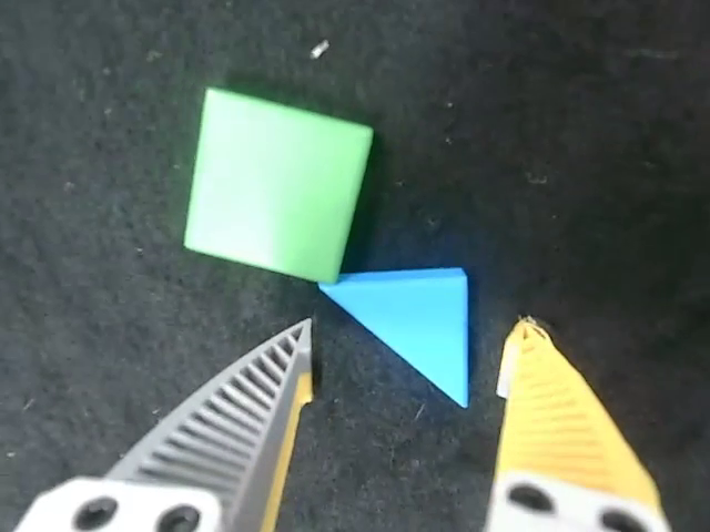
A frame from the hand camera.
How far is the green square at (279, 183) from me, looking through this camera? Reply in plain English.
Roughly 0.105 m from the viewpoint.
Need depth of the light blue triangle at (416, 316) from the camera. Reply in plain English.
Roughly 0.115 m.
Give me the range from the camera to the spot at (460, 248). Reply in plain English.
The spot at (460, 248) sits about 0.118 m away.
